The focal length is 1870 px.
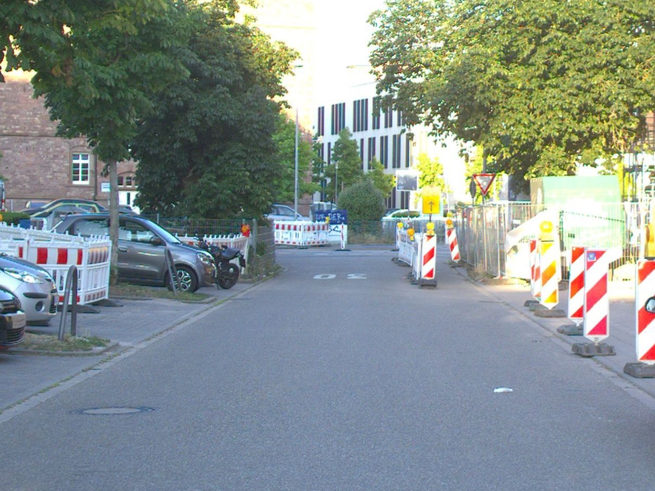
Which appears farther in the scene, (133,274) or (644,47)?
(644,47)

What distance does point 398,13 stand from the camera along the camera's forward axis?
167 feet

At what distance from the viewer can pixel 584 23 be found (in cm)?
4702

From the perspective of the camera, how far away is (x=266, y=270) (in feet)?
162

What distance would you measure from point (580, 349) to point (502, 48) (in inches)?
1044

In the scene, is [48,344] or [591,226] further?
[591,226]

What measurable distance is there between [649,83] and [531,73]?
3457 mm

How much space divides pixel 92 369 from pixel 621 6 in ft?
98.2

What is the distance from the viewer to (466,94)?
47.9m

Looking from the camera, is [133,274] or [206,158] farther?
[206,158]

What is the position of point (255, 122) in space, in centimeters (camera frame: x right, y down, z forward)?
(-191, -322, 4937)

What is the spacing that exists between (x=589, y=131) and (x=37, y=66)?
27.6 m

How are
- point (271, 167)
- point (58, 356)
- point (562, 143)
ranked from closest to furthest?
1. point (58, 356)
2. point (271, 167)
3. point (562, 143)

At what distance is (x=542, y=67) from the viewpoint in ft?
161

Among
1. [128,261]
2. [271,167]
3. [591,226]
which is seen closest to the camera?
[128,261]

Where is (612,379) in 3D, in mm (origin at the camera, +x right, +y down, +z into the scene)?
(3017, 1407, 19689)

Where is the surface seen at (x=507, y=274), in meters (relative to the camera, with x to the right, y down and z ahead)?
(4.71, 0.74, 48.81)

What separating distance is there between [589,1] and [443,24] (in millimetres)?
4015

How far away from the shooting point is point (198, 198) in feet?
170

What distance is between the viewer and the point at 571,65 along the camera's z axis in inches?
1875

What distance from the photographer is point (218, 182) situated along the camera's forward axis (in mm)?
51329

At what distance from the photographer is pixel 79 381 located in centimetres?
1852

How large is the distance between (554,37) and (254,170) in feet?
28.3
